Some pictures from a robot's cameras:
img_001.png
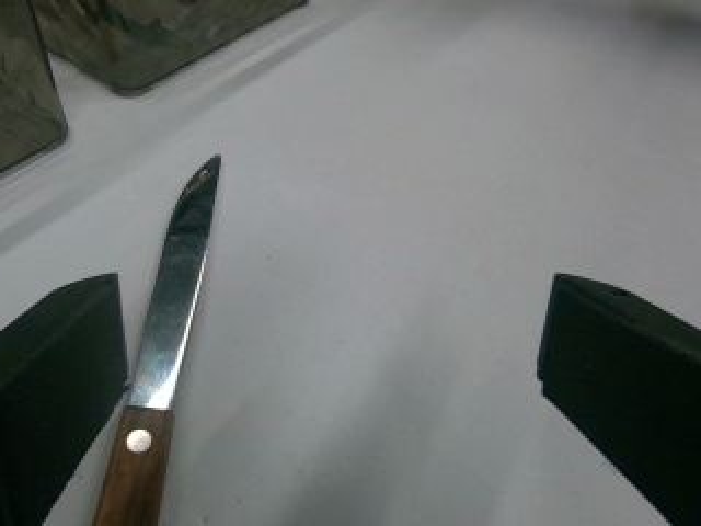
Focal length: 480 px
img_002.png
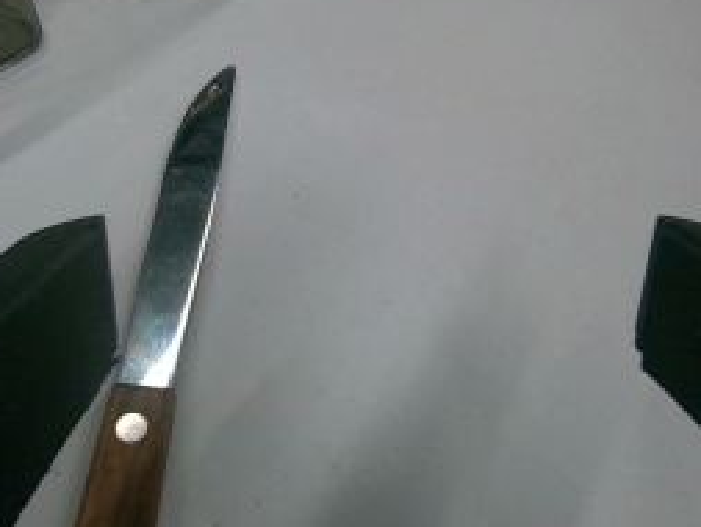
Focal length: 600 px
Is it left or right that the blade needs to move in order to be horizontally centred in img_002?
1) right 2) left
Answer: 1
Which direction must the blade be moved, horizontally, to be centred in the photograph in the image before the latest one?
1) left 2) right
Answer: 2
